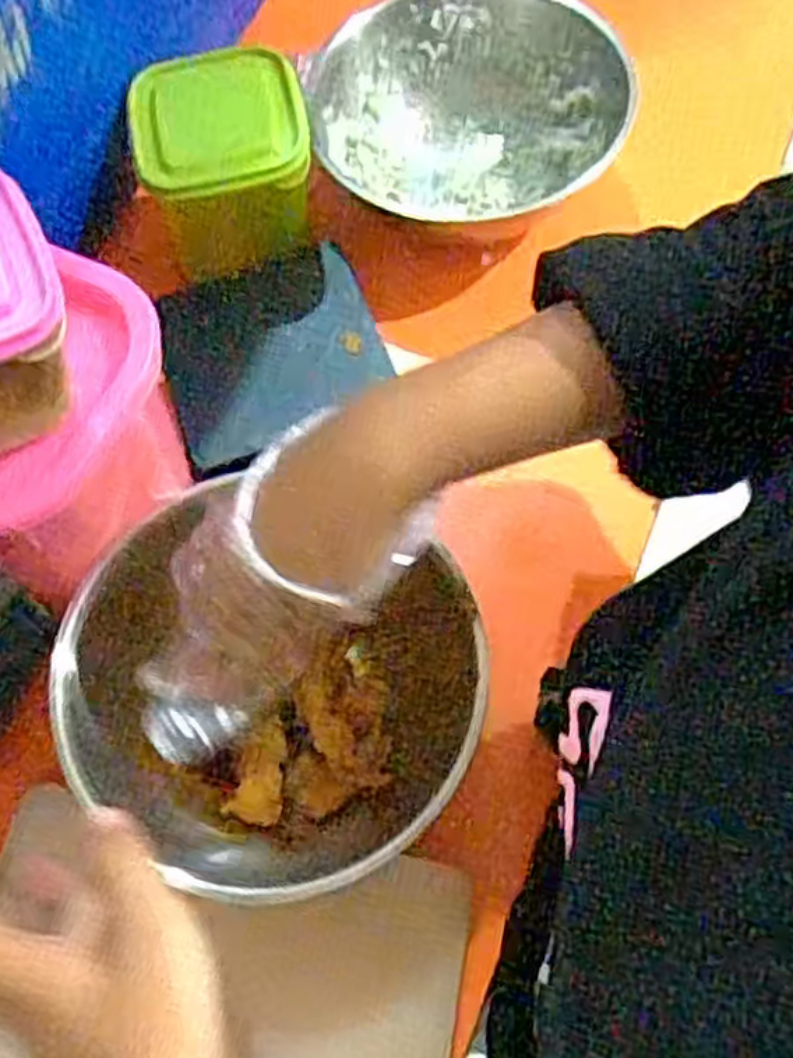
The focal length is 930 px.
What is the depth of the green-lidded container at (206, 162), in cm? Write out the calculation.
Edge pixels: (220, 48), (220, 276)
Actual span ≈ 13.5 cm
Apparent span = 276 - 48 = 228 px
Depth = focal length * actual span / apparent span = 930 * 13.5 / 228 = 55.1 cm
